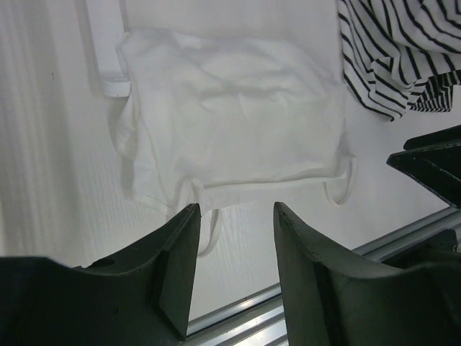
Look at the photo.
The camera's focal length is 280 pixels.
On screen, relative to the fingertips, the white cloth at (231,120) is higher.
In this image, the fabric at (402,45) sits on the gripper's right.
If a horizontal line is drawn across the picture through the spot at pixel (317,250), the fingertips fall above it.
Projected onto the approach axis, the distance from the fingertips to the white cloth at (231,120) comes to 16cm.
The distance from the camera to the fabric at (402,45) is 41cm.
